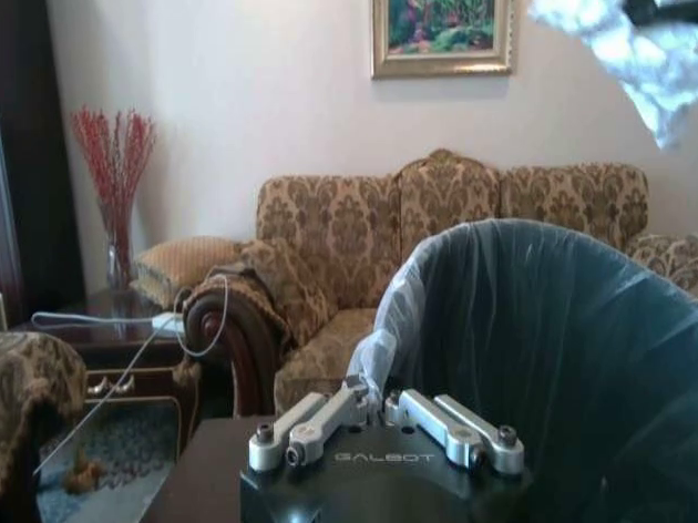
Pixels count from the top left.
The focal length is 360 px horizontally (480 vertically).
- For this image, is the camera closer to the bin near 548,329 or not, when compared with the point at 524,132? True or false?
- True.
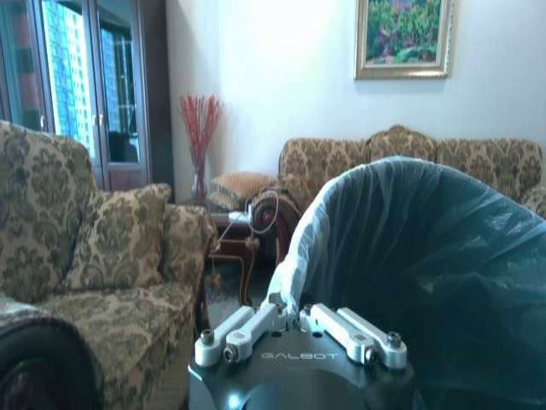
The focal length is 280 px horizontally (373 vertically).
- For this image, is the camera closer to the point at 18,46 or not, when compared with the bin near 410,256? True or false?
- False.
